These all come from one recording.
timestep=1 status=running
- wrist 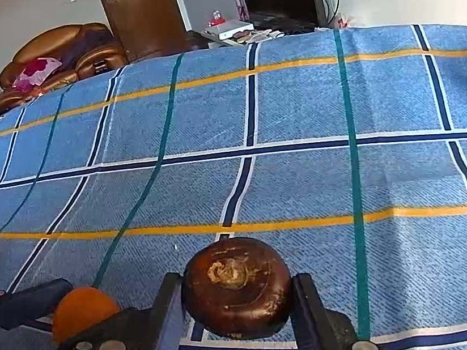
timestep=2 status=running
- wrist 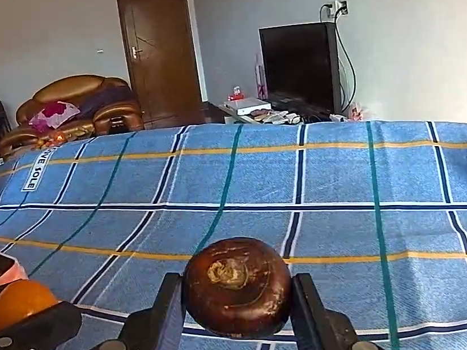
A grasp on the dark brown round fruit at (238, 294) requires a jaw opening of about 3.5 cm.
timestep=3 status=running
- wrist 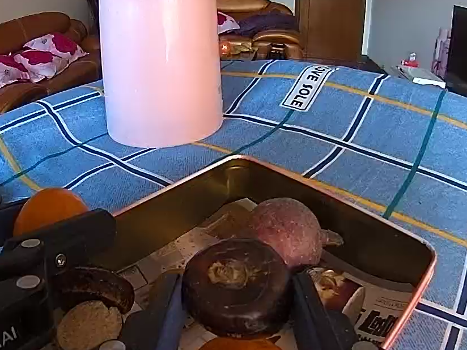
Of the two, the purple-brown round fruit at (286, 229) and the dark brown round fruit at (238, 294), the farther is the purple-brown round fruit.
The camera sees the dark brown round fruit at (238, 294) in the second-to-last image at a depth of 10.8 cm.
